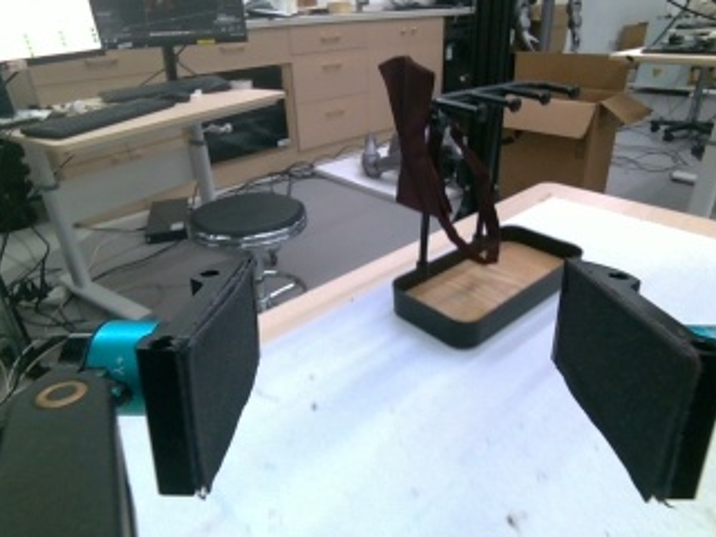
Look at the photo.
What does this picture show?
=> A robot gripper's two black jaws reach over a white-topped table toward a small black rack with a dark maroon fabric item hanging on it.
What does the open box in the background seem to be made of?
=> It seems to be made of brown cardboard.
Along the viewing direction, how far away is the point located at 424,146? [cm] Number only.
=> 36
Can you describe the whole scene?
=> In a cluttered lab or workshop, two dark gripper jaws frame a white work surface with a black-rimmed stand holding a maroon fabric item. Behind it are a round black stool, a desk with keyboards and monitors, and wooden drawers. An open cardboard box sits near the back on the right.
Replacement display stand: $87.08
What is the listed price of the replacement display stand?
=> $87.08
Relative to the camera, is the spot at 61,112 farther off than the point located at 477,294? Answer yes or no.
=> Yes
